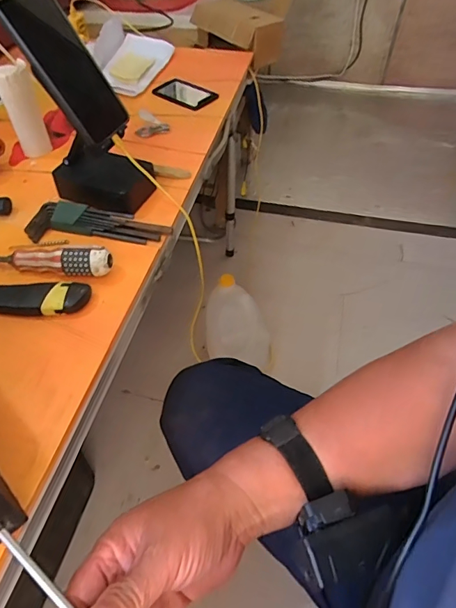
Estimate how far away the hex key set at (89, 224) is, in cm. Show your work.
Edges: (24, 229), (172, 230)
Real size ~ 18.5 cm
Apparent size = sqrt((172 - 24)**2 + (230 - 229)**2) = 148 px
Focal length ~ 440 px
Depth = focal length * real size / apparent size = 440 * 18.5 / 148 = 55.0 cm
